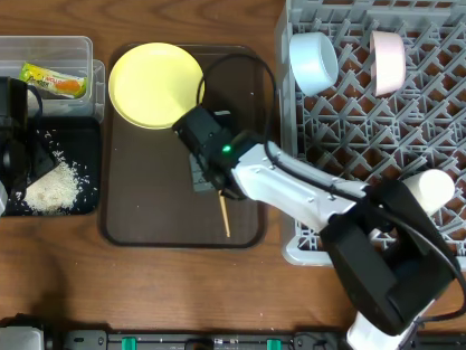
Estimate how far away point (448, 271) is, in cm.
47.3
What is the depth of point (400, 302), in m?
0.461
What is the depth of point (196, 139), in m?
0.730
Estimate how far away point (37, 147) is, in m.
0.706
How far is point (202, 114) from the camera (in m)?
0.717
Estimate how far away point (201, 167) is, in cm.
83.4
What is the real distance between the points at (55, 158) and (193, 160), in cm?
23.0
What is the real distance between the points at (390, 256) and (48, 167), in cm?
44.2
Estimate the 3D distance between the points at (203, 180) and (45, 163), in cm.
26.3
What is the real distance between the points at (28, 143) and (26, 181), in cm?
5.2
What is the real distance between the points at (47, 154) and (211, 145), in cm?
22.8
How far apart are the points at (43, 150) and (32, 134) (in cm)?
2.6
